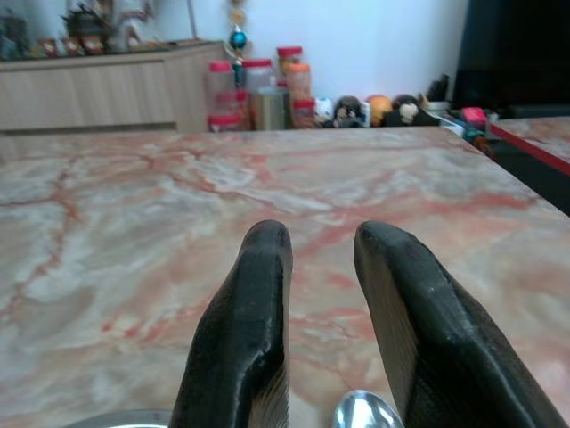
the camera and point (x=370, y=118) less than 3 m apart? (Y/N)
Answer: Y.
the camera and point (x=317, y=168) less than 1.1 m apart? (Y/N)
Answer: Y.
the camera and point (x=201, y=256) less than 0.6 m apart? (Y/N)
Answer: Y.
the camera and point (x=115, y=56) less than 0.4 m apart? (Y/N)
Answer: N.
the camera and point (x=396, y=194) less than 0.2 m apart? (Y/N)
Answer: N.
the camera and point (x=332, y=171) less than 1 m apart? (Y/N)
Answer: Y.
